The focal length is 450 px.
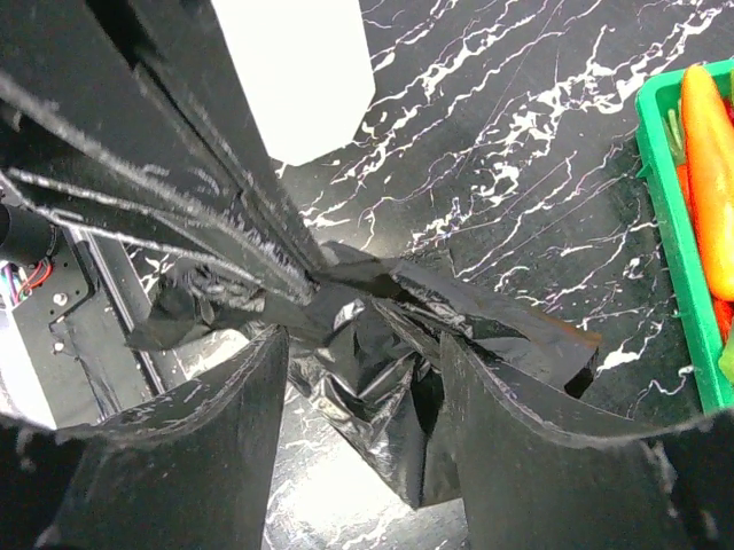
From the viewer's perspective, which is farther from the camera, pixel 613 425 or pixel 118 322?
pixel 118 322

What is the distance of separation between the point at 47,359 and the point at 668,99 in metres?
0.67

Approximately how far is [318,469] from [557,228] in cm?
31.5

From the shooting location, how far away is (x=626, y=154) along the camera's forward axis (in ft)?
1.32

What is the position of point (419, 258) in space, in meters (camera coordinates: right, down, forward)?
(0.046, -0.021, 0.433)

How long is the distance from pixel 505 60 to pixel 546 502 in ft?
1.54

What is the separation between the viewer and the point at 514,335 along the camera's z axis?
113 mm

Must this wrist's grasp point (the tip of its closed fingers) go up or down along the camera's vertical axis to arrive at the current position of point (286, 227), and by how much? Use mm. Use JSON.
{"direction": "up", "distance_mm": 33}

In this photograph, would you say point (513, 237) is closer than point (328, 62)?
No

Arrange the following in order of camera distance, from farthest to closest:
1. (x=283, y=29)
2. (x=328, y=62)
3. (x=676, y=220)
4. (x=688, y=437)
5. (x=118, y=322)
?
1. (x=118, y=322)
2. (x=328, y=62)
3. (x=676, y=220)
4. (x=283, y=29)
5. (x=688, y=437)

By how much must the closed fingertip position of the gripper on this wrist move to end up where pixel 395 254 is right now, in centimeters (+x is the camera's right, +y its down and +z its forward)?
(2.5, -4.4, 28.9)

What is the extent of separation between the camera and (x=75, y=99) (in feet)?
0.23

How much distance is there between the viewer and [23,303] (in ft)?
1.75

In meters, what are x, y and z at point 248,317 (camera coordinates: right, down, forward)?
(-0.047, 0.015, 0.171)

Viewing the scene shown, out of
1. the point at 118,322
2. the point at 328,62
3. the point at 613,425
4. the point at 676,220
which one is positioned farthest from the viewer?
the point at 118,322

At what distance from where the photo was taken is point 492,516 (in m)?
0.09

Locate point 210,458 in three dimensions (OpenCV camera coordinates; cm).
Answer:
(-2.7, 3.0, 7.4)

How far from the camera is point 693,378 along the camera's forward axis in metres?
0.36

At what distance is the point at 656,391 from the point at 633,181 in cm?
18.3

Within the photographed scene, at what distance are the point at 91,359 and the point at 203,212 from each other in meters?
0.50

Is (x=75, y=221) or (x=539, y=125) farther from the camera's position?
(x=539, y=125)

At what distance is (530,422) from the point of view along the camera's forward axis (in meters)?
0.07

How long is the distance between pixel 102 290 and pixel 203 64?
511mm

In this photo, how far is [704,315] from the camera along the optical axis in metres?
0.31

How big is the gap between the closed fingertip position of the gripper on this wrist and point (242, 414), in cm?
6.2

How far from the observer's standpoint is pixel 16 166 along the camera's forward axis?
100 mm

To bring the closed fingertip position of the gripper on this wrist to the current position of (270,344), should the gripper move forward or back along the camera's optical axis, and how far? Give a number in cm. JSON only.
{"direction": "back", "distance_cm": 2.5}
